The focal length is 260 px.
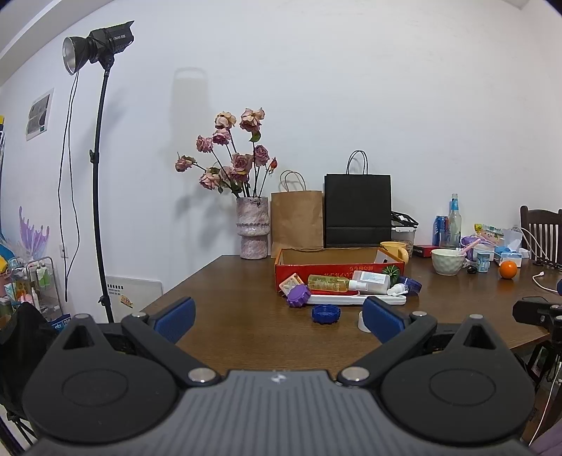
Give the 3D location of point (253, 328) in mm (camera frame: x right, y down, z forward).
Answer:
(-47, 172, 453)

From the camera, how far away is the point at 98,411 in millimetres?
37

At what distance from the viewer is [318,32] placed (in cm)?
96.6

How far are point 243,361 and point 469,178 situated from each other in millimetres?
1207

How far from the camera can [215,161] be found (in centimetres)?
108.7

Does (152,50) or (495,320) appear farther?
(152,50)

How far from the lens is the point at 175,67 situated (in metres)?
1.057

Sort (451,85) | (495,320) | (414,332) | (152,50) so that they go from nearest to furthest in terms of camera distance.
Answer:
(414,332)
(495,320)
(451,85)
(152,50)

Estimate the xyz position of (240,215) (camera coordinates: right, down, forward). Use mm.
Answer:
(-150, -70, 994)

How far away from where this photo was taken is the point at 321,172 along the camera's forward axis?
3.449 ft

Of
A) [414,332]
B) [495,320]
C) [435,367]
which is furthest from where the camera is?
[495,320]

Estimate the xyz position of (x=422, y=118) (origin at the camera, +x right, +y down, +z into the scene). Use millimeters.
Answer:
(640, -517, 966)

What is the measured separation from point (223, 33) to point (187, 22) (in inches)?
10.63

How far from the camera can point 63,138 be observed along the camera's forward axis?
116.0 centimetres

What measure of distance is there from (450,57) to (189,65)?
133.2 cm

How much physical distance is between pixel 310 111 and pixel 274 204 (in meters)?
0.430

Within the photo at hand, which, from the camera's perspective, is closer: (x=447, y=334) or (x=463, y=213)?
(x=447, y=334)

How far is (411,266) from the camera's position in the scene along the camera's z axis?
2.678 feet

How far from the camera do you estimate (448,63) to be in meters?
0.902

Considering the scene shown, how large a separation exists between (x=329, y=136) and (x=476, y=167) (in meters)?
0.736

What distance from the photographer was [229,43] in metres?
1.016

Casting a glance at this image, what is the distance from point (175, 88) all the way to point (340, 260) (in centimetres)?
109.8
